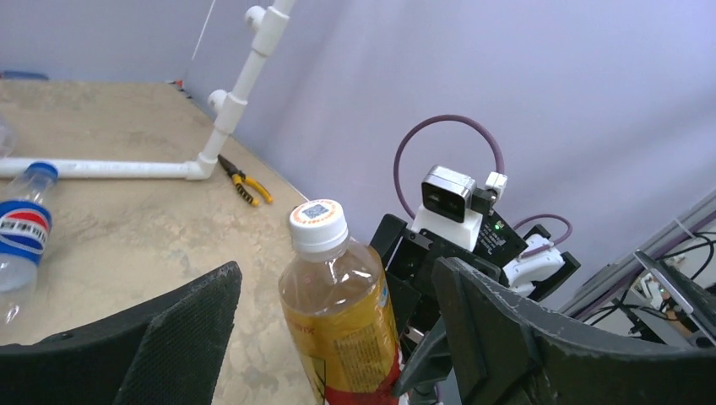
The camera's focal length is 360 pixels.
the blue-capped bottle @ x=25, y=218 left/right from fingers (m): left 0.34
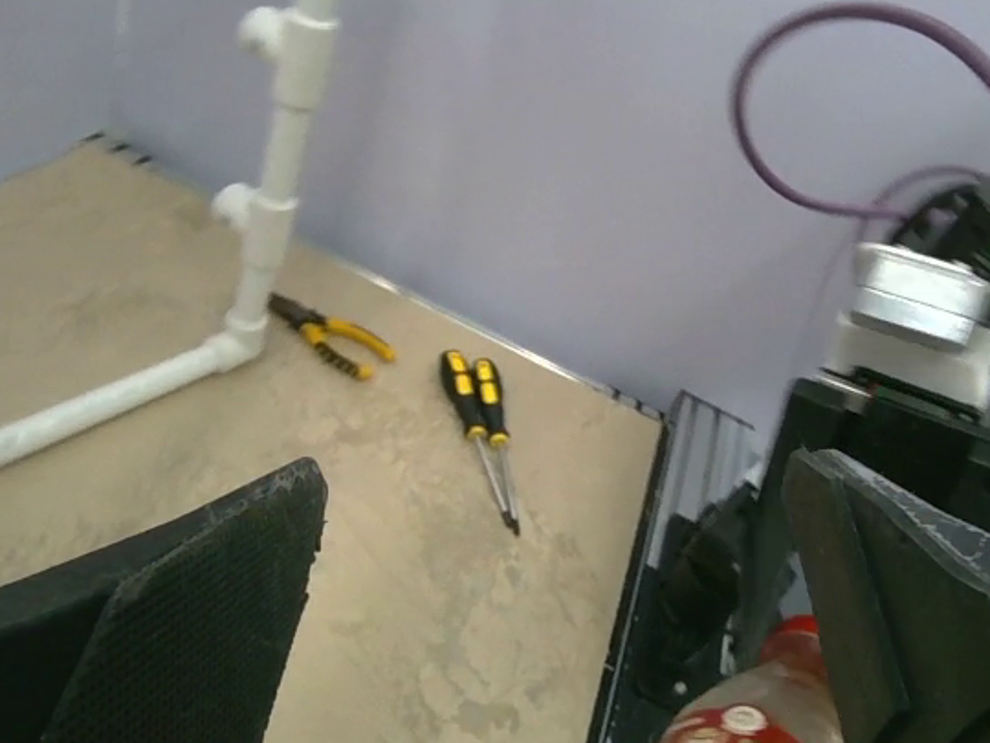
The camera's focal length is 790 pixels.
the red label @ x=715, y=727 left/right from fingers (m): right 0.04
